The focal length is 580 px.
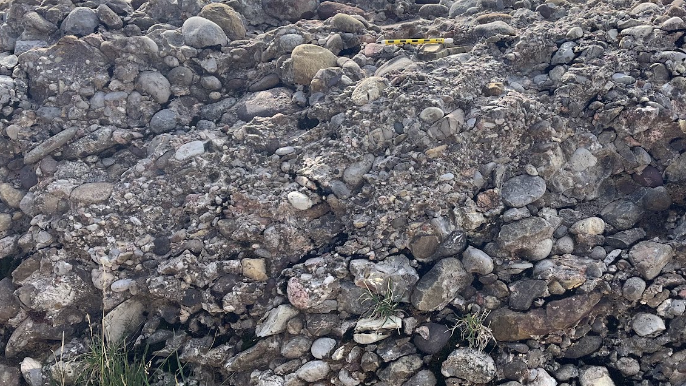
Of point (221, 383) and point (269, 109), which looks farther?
point (269, 109)

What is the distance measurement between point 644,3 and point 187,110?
3.75 m

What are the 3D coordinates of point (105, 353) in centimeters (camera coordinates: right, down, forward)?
(-136, 93, 357)

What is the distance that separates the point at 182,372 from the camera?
11.8 ft

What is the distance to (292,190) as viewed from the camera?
12.6ft

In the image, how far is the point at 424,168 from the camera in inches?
147

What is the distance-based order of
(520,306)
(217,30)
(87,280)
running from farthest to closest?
(217,30) > (87,280) > (520,306)

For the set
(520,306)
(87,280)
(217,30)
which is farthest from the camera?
(217,30)

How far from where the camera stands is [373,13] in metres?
5.63

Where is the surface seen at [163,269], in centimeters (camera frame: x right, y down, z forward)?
(-110, 47, 377)

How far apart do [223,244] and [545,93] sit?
244 centimetres

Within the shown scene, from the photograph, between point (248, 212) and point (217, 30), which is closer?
point (248, 212)

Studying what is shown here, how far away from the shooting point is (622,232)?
11.6 feet

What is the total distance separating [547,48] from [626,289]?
1.96 m

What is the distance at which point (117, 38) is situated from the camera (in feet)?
15.8

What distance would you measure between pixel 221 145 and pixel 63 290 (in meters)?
1.33

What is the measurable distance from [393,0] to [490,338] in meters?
3.67

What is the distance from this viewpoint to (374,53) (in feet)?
15.4

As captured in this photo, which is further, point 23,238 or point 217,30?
point 217,30

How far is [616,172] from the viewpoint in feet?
12.3

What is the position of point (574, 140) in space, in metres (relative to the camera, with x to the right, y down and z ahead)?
(1.59, -0.36, 3.81)

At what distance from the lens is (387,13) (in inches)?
220

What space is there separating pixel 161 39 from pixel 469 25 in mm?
2528
